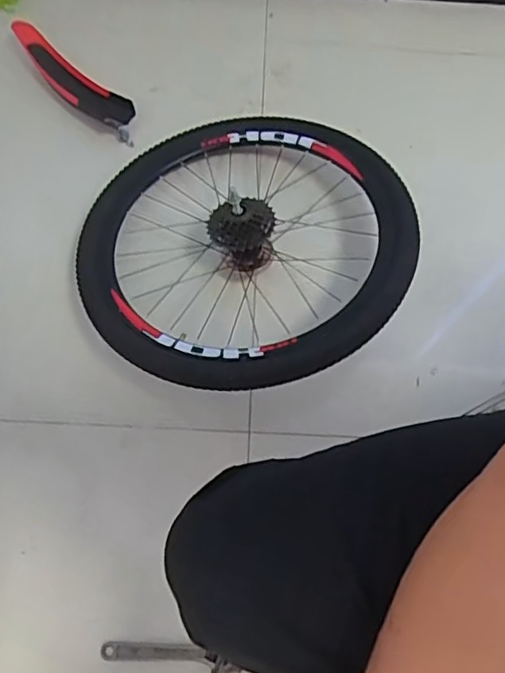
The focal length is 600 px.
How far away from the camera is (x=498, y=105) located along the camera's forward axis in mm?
1308

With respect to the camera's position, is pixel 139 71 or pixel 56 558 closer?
pixel 56 558

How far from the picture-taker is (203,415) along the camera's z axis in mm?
913

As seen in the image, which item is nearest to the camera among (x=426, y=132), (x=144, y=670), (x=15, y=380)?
(x=144, y=670)

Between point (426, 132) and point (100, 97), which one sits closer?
point (100, 97)

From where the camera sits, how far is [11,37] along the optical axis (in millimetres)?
1032

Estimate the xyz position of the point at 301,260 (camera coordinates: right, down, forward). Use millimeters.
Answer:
(73, -114, 891)

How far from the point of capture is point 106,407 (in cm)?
90.9

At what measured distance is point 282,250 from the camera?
918 mm

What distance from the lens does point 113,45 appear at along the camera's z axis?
3.312 ft

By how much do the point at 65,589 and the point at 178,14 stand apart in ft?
3.193

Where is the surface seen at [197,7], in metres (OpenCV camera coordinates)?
(-0.098, -0.591, 1.071)

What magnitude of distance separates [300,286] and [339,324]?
0.091 m

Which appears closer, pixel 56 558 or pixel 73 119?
pixel 56 558

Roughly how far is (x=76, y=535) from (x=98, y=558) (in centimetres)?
4.3

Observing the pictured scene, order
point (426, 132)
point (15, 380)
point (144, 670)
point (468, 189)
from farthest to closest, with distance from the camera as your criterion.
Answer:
point (468, 189) → point (426, 132) → point (15, 380) → point (144, 670)

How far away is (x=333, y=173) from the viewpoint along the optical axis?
970mm

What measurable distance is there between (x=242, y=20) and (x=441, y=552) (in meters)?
1.064

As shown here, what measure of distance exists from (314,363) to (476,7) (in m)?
0.805

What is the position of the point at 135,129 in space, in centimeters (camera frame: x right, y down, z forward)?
(-20.1, -35.7, 103.0)

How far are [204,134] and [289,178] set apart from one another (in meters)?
0.178

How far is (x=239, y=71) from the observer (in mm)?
1118

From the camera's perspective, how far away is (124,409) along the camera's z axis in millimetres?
899
